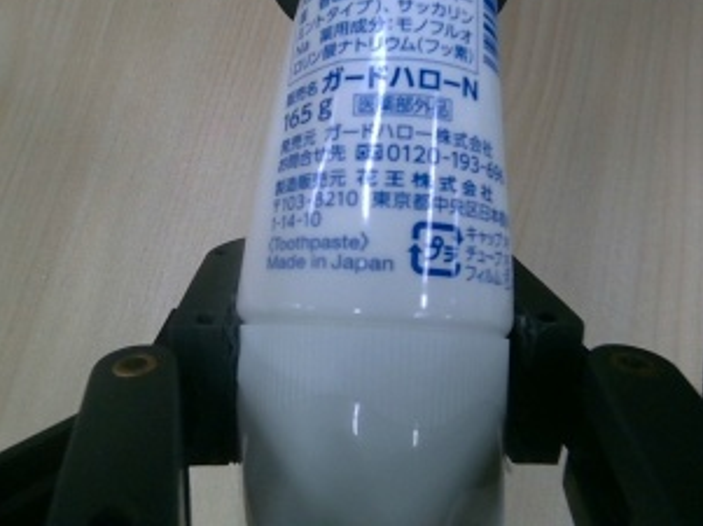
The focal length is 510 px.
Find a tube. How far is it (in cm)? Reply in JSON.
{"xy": [377, 293], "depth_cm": 5.7}
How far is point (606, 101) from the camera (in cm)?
16.3
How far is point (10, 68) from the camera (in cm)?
16.4
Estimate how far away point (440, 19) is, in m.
0.057
